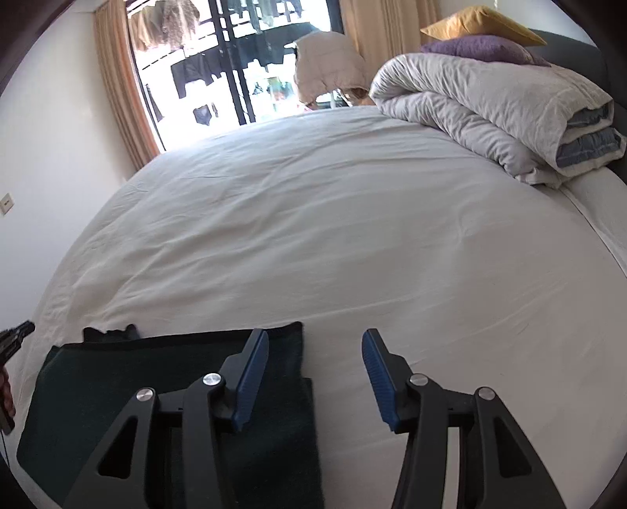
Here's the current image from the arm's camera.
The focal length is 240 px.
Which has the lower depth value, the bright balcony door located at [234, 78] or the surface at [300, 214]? The surface at [300, 214] is the nearer one.
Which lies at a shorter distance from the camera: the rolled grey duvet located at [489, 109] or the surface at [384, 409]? The surface at [384, 409], it seems.
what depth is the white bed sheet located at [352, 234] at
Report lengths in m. Maybe 0.317 metres.
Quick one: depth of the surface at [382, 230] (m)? Estimated at 0.314 metres.
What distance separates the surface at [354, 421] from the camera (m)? Maybe 0.165 metres.
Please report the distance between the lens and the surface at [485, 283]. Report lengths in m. It's about 0.234 metres away.
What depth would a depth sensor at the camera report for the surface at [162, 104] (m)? About 2.020 metres from the camera.
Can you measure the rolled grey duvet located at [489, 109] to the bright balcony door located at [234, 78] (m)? Straight line: 2.671 metres.
